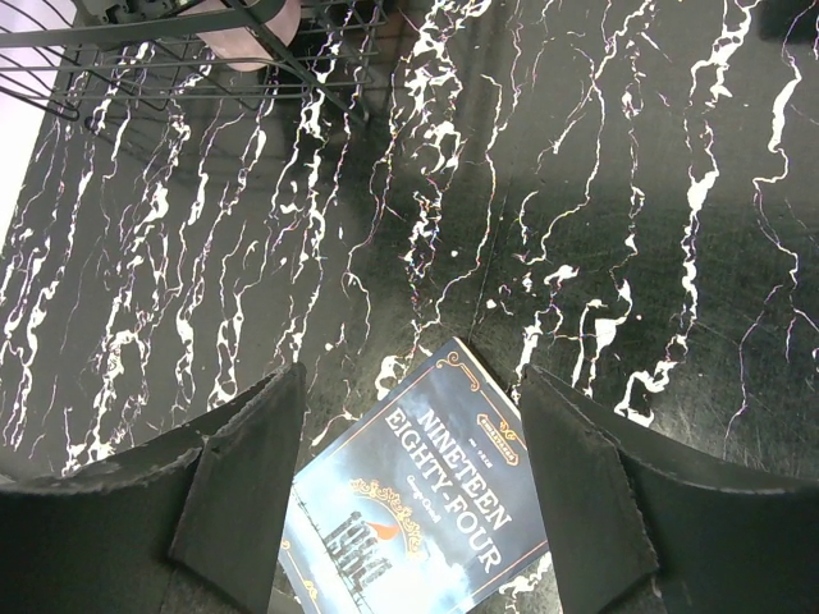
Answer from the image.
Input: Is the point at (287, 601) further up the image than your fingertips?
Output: no
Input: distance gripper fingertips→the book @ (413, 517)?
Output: 8.9 inches
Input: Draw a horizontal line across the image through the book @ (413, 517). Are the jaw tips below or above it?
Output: above
